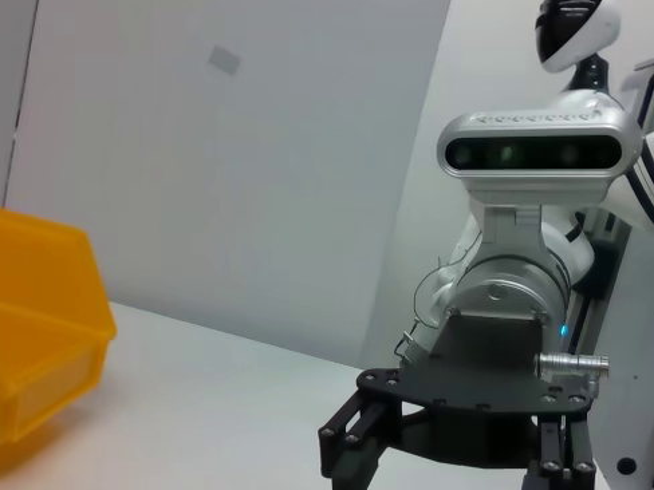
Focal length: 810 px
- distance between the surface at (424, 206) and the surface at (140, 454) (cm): 194.0
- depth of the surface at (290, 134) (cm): 80.0
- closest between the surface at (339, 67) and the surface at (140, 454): surface at (140, 454)
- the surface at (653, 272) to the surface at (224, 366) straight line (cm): 149.0
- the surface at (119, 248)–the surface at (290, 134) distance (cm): 21.0
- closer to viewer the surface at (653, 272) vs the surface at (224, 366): surface at (224, 366)
